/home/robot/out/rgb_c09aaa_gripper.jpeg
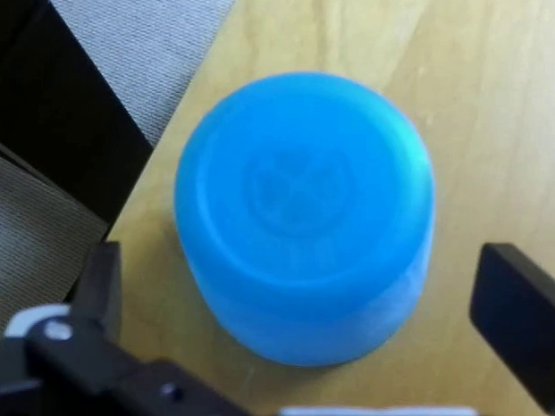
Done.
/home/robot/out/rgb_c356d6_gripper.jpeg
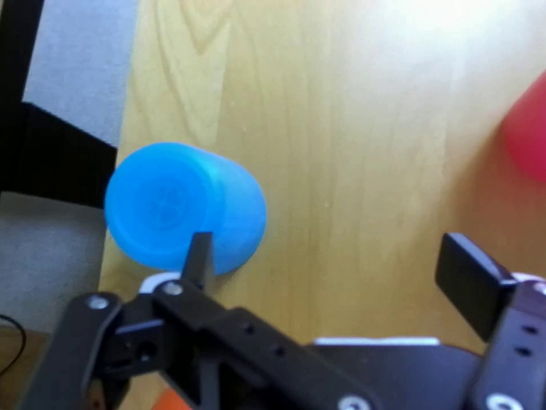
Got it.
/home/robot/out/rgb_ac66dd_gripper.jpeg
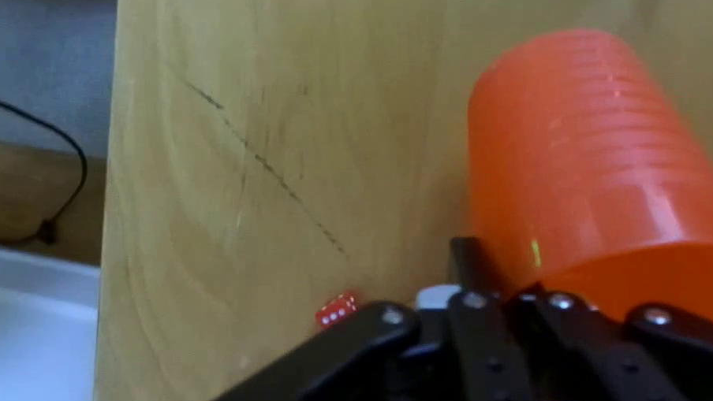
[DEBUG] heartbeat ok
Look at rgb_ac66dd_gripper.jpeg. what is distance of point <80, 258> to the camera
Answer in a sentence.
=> I'd say 1.188 metres.
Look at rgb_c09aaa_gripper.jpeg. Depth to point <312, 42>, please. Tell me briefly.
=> 0.243 metres from the camera.
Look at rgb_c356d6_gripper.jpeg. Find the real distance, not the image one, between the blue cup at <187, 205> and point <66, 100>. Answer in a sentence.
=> My estimate is 1.108 metres.
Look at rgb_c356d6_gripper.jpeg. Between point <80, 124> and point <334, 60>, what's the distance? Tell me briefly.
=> Best guess: 1.016 metres.
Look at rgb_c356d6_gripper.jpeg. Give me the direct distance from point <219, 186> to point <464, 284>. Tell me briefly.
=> About 0.101 metres, straight-line.
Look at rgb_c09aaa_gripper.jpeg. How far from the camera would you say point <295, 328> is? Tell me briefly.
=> 0.150 metres from the camera.
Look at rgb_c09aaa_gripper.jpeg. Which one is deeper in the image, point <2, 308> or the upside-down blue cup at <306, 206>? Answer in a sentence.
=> Point <2, 308> sits farther back.
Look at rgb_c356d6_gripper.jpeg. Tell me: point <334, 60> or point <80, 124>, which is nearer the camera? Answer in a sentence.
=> That's point <334, 60>.
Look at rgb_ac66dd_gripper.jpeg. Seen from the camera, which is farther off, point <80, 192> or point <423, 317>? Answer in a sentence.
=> Point <80, 192> is farther.
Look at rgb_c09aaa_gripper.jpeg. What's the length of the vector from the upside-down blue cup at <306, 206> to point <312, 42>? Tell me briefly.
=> ~0.116 metres
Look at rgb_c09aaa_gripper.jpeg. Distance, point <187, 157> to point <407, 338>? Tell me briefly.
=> Roughly 0.106 metres.
